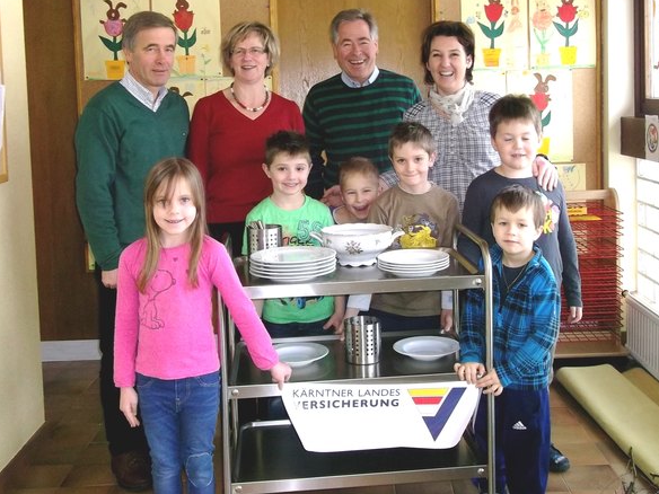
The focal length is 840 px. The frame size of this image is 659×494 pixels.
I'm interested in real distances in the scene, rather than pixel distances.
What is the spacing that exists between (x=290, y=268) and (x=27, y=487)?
1.47 meters

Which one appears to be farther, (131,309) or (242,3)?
(242,3)

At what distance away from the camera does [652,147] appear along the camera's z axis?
3.94 metres

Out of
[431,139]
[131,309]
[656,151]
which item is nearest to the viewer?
[131,309]

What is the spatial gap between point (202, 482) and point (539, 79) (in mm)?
2988

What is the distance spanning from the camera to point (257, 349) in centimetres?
238

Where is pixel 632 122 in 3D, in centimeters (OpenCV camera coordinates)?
(152, -63, 423)

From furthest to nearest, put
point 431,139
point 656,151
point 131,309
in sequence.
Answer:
point 656,151 → point 431,139 → point 131,309

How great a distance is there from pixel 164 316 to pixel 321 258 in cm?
48

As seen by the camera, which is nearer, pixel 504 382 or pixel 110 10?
pixel 504 382

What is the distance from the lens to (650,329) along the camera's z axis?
3.99 m

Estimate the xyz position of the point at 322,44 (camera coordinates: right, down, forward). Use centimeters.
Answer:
(-4, -108, 449)

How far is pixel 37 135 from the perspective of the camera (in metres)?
4.53

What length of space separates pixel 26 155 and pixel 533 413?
2140mm

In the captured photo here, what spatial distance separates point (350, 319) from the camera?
8.82 ft

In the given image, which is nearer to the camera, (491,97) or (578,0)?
(491,97)

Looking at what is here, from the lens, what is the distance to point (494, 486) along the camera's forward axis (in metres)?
2.65

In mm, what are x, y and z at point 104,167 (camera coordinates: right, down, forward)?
(-749, -265, 2792)

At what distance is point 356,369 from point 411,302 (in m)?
0.45

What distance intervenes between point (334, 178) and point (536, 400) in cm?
126

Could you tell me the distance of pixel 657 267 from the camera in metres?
4.17

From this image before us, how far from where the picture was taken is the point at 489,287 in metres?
2.45

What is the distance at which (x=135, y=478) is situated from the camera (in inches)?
119
